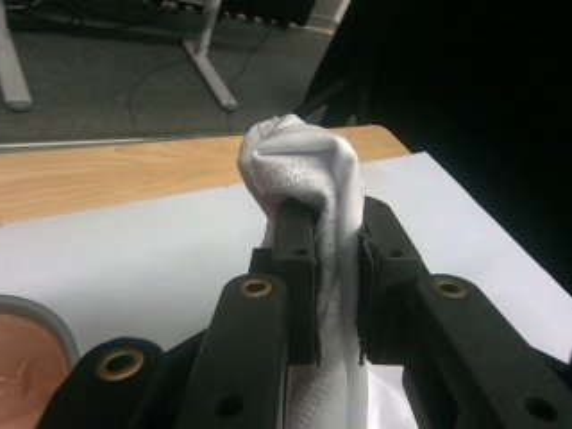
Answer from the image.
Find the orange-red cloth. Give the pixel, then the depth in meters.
There isn't an orange-red cloth in this view.

